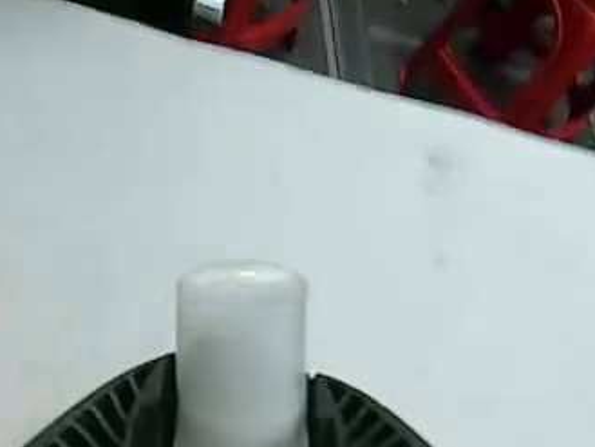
Input: Is the surface at column 198, row 384 or is the surface at column 402, row 404 the farther one from the camera?
Output: the surface at column 402, row 404
Input: How far into the scene is the surface at column 476, row 364, counting from the camera?
Output: 52.9 cm
Input: Given the surface at column 366, row 216 and the surface at column 362, row 55, return the one closer to the camera.
Output: the surface at column 366, row 216
Input: Distance, the surface at column 402, row 404 to the surface at column 266, row 199?
Output: 16.0 cm
Input: Which is farther out, the surface at column 266, row 199 or the surface at column 509, row 205?
Output: the surface at column 509, row 205
